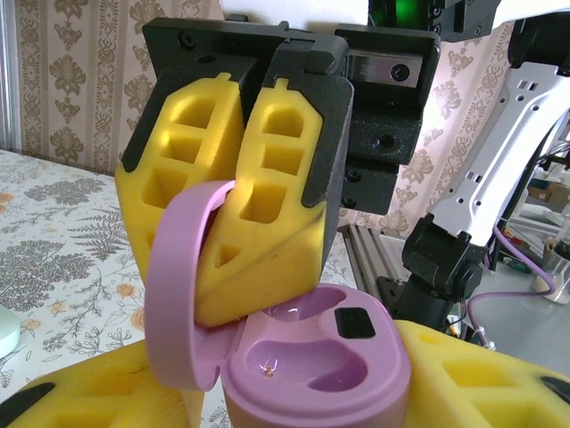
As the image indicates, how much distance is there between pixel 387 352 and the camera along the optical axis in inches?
2.72

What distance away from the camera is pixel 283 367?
0.072 m

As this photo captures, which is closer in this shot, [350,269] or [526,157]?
[526,157]

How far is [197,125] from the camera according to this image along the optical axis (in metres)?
0.102

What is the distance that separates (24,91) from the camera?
2.208 ft

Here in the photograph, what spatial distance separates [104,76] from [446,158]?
68.9cm

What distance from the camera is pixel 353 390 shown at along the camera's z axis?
60 mm

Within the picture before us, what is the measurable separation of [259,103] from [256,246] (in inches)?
1.61

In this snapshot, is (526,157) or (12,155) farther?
(12,155)

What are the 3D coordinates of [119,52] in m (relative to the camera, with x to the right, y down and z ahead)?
(-0.306, -0.298, 0.642)

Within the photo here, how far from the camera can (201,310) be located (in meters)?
0.077

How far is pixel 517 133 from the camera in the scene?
0.355 m

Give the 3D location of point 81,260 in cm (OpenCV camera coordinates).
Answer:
(-25.0, 5.7, 42.9)

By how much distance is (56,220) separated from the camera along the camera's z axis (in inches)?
19.37

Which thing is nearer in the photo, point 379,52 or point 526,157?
point 379,52

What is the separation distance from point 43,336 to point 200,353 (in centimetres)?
33.0

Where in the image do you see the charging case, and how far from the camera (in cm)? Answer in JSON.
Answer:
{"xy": [312, 366], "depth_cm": 7.2}

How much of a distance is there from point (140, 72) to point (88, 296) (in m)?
0.456
